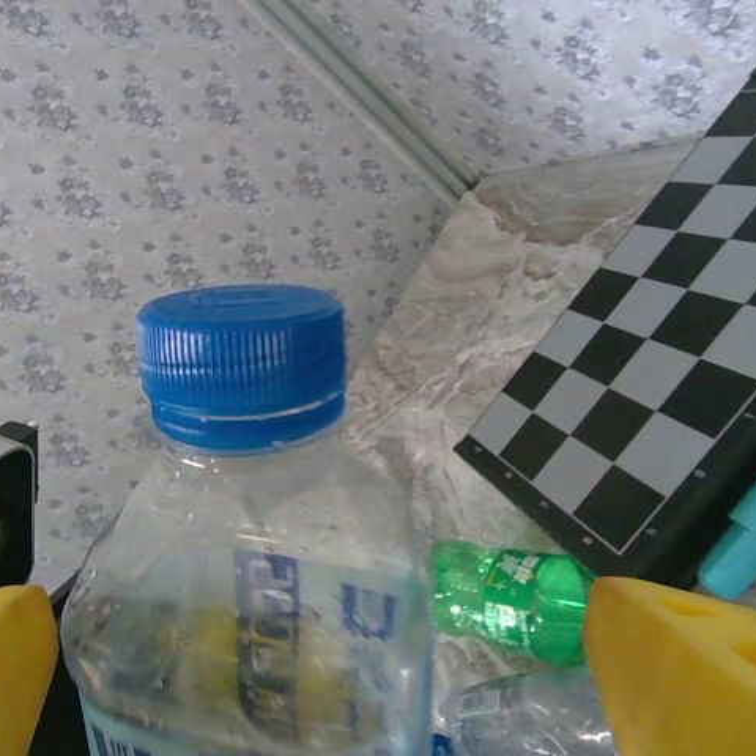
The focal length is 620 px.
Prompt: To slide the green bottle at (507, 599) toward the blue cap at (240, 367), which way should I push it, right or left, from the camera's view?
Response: left

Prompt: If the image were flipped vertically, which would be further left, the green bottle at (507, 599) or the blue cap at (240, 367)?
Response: the blue cap

